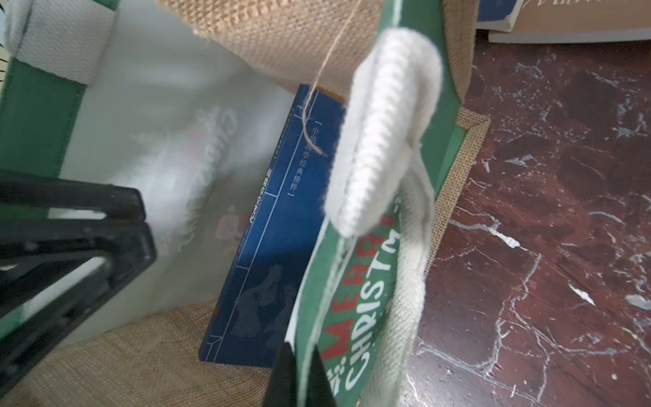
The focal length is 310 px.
checking depth order, the spot at pixel (640, 174) or the spot at pixel (276, 405) nearer the camera? Answer: The spot at pixel (276, 405).
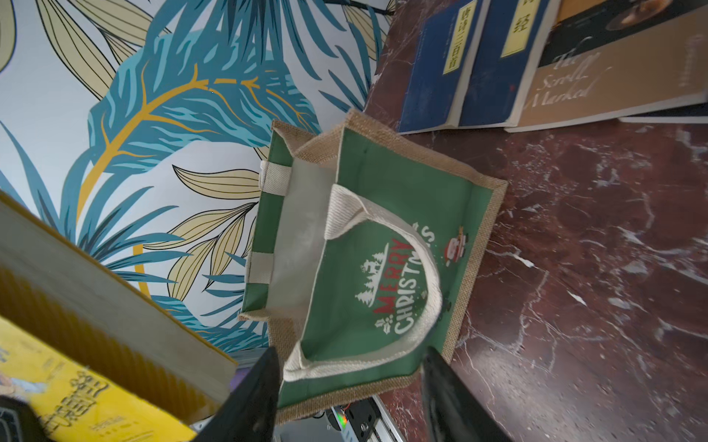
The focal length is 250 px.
checking depth order, the brown-and-black paperback near (594, 76) or the yellow title strip near (459, 38) nearer the camera? Answer: The brown-and-black paperback.
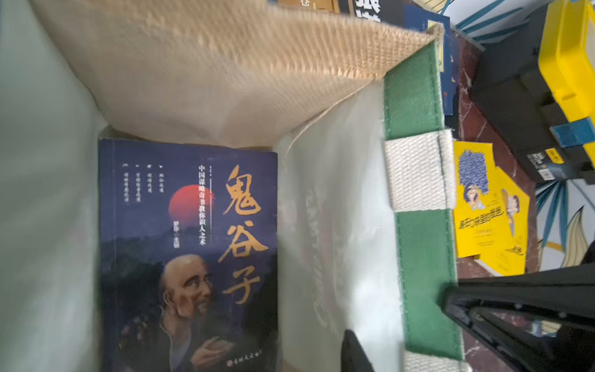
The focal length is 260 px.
checking depth order, the spot at pixel (452, 251) or the dark book near (186, 263) nearer the camera? Answer: The spot at pixel (452, 251).
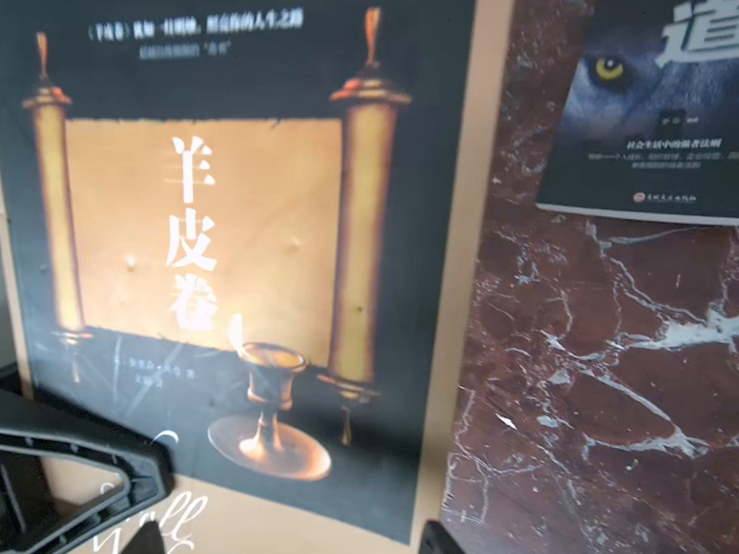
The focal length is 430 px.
checking depth order, the wolf-cover book near (725, 69) or the spot at pixel (529, 118) nearer the camera? Answer: The wolf-cover book near (725, 69).
